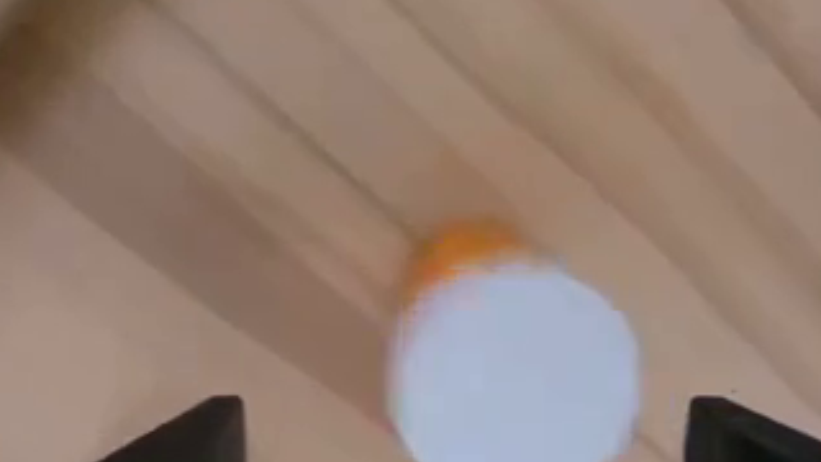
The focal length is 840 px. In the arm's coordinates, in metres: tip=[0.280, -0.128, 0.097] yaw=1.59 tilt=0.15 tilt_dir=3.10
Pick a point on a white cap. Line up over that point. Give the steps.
White cap: at (514, 347)
Going straight down, the gripper lands at: (456, 346)
Gap right in the image ≈ 0.011 m
Gap up in the image ≈ 0.000 m
Image right, in the arm's axes = (cos(yaw), sin(yaw)) = (cos(1.59), sin(1.59)) = (-0.019, 1.000)
Image up, in the arm's axes = (-sin(yaw), cos(yaw)) = (-1.000, -0.019)
Move = gap right × image right + gap up × image up = 0.011 × (-0.019, 1.000) + 0.000 × (-1.000, -0.019) = (0.000, 0.011) m
Target = tip + move = (0.280, -0.128) + (0.000, 0.011) = (0.280, -0.117) m
Length of the move = √(0.000² + 0.011²) = 0.011 m
Already lined up (within 0.02 m)? 0.011 < 0.02, so yes
